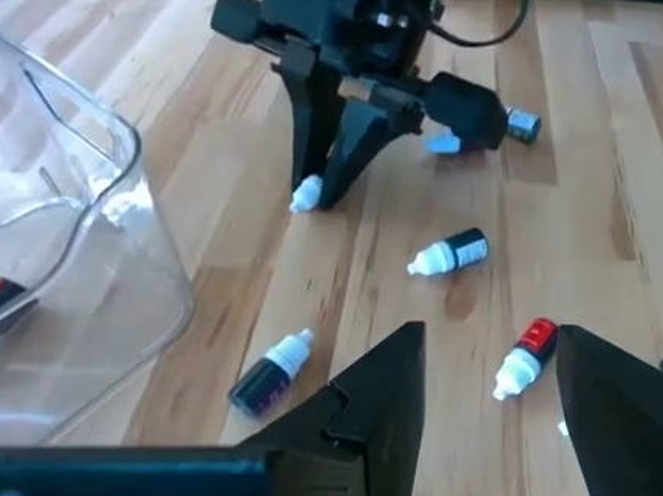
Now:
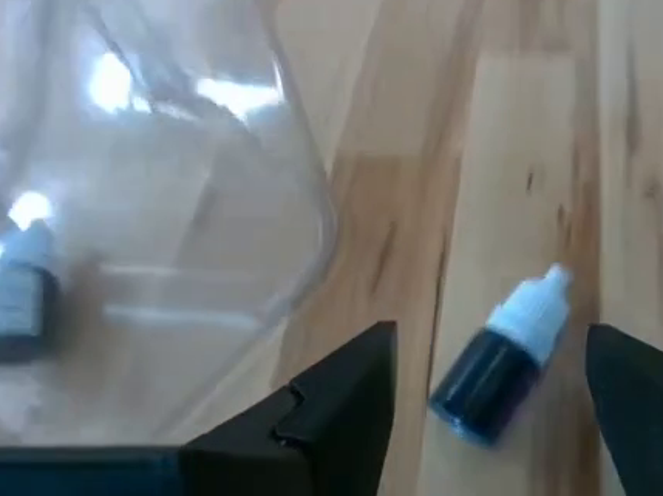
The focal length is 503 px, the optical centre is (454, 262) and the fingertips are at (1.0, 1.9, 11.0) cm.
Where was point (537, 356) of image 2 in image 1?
[288, 371]
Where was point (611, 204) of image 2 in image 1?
[350, 299]
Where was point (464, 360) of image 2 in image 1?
[249, 373]
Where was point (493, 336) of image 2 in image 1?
[267, 361]
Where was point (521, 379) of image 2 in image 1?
[278, 382]
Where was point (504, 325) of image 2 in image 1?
[272, 355]
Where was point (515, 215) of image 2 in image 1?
[298, 303]
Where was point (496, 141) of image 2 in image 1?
[294, 262]
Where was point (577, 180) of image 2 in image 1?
[334, 285]
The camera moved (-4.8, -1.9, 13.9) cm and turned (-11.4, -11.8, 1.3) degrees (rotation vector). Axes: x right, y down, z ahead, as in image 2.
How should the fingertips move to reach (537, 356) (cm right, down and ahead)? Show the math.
Same point in image 1: (288, 371)
Lens distortion: small
With the camera's turn undone = (288, 371) rotated by (11.4, 11.8, -1.3) degrees = (401, 269)
Disparity in x = 401 - 537 = -136 px
Pixels from centre = 401 - 454 = -53 px
Depth = (focal length * move right - pixels from centre * move ahead) / disparity = (503 * (-4.8) - (-53) * 13.9) / (-136) = (-2414.4 - (-736.7)) / (-136) = -1677.7 / (-136) = 12.3 cm
Right of the camera = (x - centre x) * depth / focal length = (537 - 454) * 12.3 / 503 = 2.0 cm
Down from the camera = (y - centre y) * depth / focal length = (356 - 262) * 12.3 / 503 = 2.3 cm
From the fingertips = (right, down, depth) - fingertips = (2.0, 2.3, 12.3) - (1.0, 1.9, 11.0) = (1.0, 0.4, 1.3) cm
Is that point where the fingertips would close? maybe
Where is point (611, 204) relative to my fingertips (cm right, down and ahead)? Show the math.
Same point in image 1: (350, 299)
Lens distortion: small
With the camera's turn undone = (350, 299) rotated by (11.4, 11.8, -1.3) degrees = (455, 200)
Disparity in x = 455 - 611 = -156 px
Pixels from centre = 455 - 454 = 1 px
Depth = (focal length * move right - pixels from centre * move ahead) / disparity = (503 * (-4.8) - 1 * 13.9) / (-156) = (-2414.4 - 13.9) / (-156) = -2428.3 / (-156) = 15.6 cm
Right of the camera = (x - centre x) * depth / focal length = (611 - 454) * 15.6 / 503 = 4.9 cm
Down from the camera = (y - centre y) * depth / focal length = (204 - 262) * 15.6 / 503 = -1.8 cm
From the fingertips = (right, down, depth) - fingertips = (4.9, -1.8, 15.6) - (1.0, 1.9, 11.0) = (3.9, -3.7, 4.6) cm
Is that point where the fingertips would close? no
